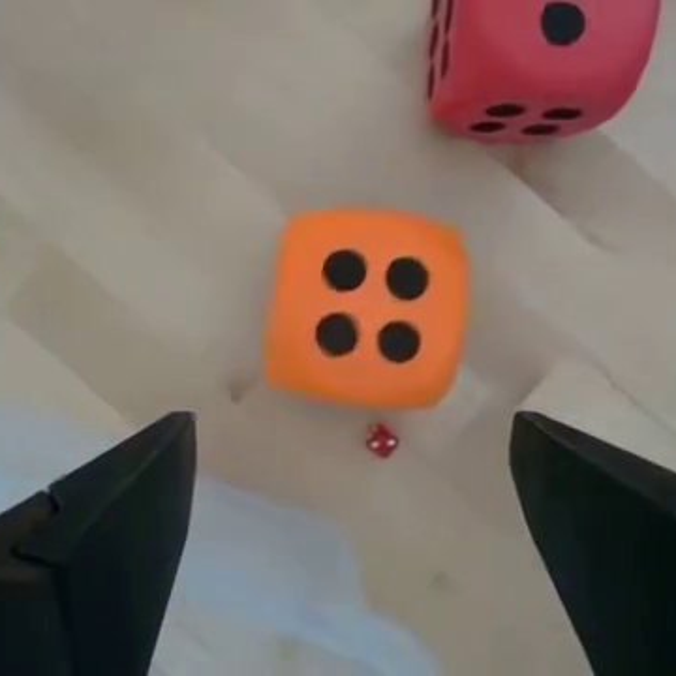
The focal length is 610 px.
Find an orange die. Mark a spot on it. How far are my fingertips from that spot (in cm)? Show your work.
Where the fingertips would meet: at (363, 440), depth ≈ 10.9 cm
Orange die: at (370, 297), depth ≈ 24.6 cm
Forward = object depth - fingertip depth = 24.6 - 10.9 = 13.7 cm
Right of the fingertips ≈ 1.6 cm
Down from the fingertips ≈ -3.4 cm
Straight-line distance = √(forward² + right² + down²) = √(13.7² + 1.6² + (-3.4)²) = 14.2 cm
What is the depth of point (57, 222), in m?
0.326
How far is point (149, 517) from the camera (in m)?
0.082
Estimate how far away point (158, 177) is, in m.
0.324
